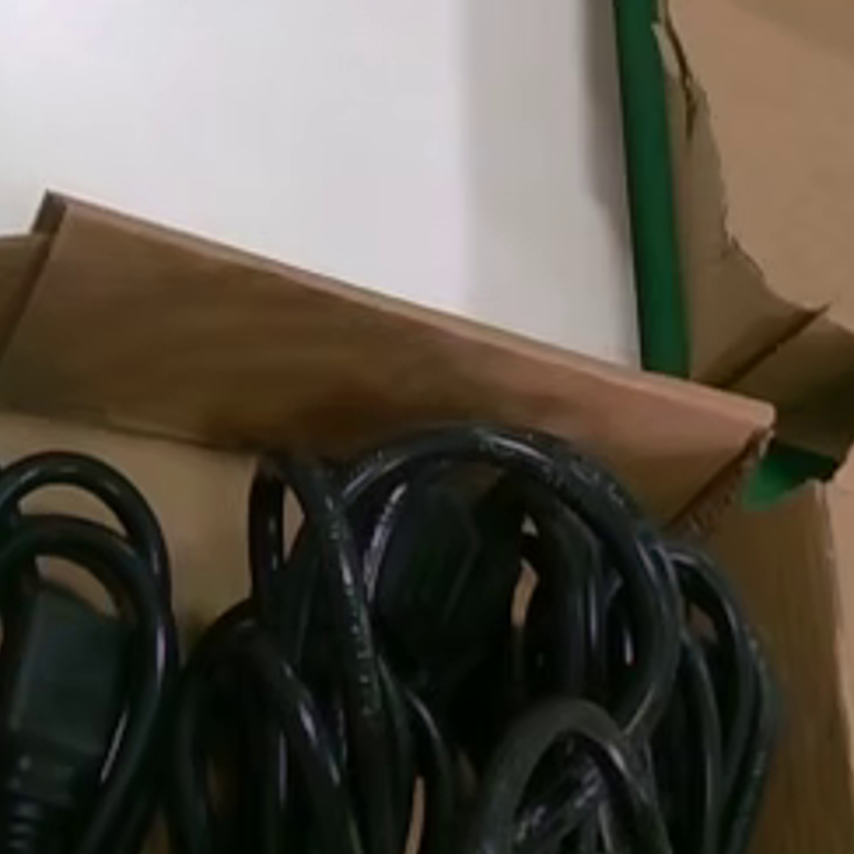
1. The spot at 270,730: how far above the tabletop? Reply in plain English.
Measured up from the tabletop, the spot at 270,730 is at 4.7 cm.
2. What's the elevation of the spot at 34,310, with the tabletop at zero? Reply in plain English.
Measured up from the tabletop, the spot at 34,310 is at 4.1 cm.
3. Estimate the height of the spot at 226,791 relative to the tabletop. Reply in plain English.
Measured up from the tabletop, the spot at 226,791 is at 2.1 cm.
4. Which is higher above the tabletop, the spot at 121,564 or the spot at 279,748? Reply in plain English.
Of the spot at 121,564 and the spot at 279,748, the spot at 279,748 is higher.
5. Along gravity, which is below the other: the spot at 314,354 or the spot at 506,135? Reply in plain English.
The one that's lower is the spot at 506,135.
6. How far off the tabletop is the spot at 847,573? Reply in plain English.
Measured up from the tabletop, the spot at 847,573 is at 5.1 cm.
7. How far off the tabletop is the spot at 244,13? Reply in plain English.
The spot at 244,13 is 0.0 cm above the tabletop.
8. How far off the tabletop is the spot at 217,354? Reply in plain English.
The spot at 217,354 is 3.9 cm above the tabletop.
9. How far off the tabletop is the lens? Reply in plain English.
The lens's height over the tabletop is 27.3 cm.
